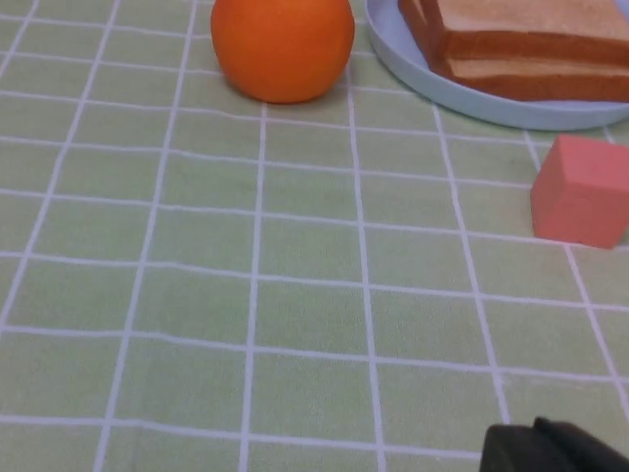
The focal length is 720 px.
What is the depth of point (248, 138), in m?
0.373
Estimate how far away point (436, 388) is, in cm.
27.7
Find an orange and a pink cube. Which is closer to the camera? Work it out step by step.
Orange: pixel (282, 46), depth: about 36.3 cm
Pink cube: pixel (588, 191), depth: about 31.8 cm
Depths: 31.8 < 36.3
Closer: pink cube
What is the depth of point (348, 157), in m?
0.370
